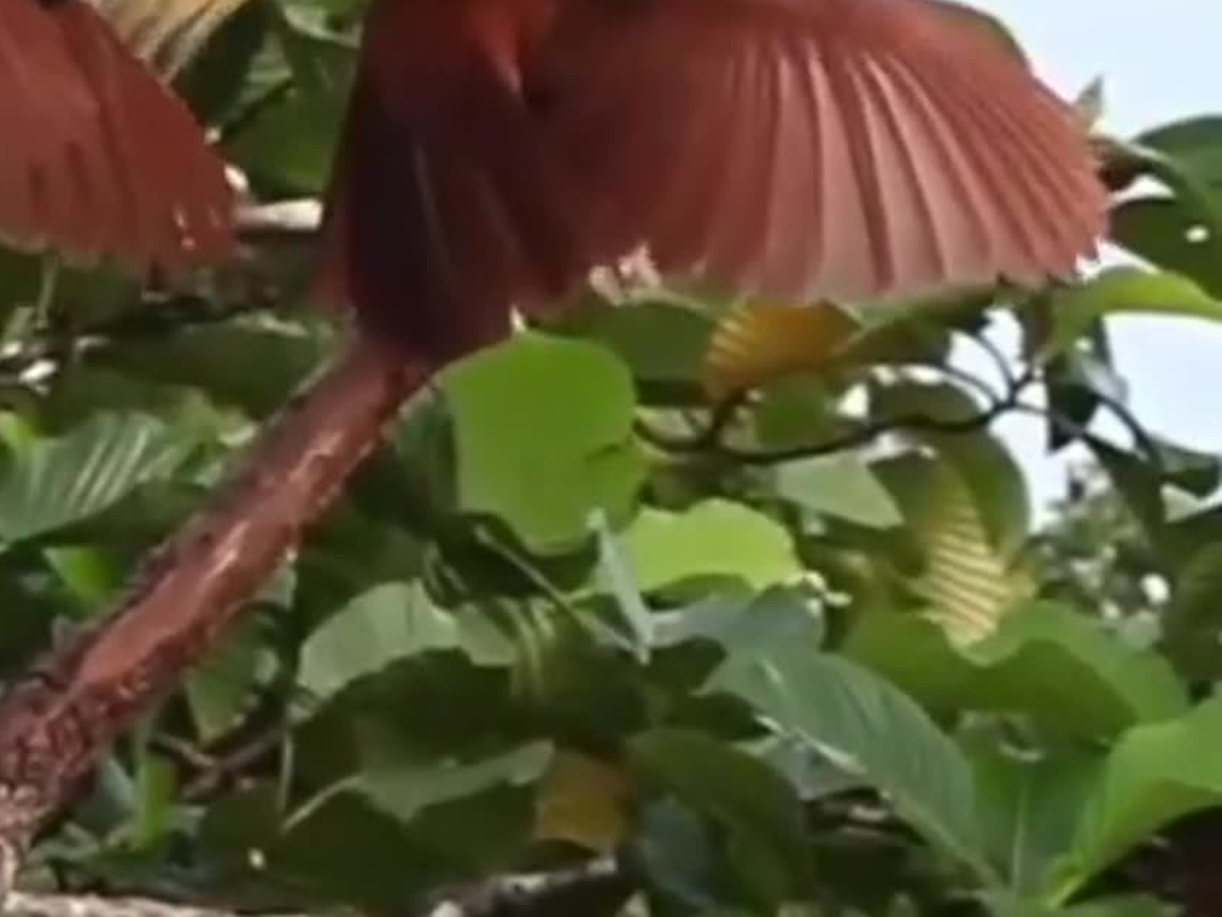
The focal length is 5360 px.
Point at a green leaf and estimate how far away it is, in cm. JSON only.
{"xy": [1026, 669], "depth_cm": 172.6}
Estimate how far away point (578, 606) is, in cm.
182.3
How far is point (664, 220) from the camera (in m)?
1.254
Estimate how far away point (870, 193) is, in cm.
125.9
